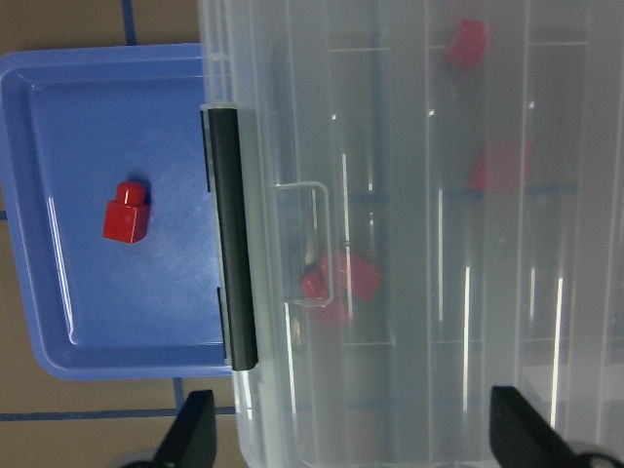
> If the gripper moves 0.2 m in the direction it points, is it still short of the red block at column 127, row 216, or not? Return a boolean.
True
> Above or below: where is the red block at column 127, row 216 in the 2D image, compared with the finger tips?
Above
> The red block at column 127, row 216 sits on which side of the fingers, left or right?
Left
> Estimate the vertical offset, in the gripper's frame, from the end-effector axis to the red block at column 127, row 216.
0.044 m up
